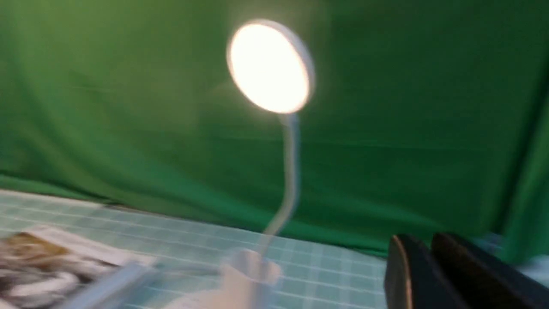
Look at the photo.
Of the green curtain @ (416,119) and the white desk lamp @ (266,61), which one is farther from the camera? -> The green curtain
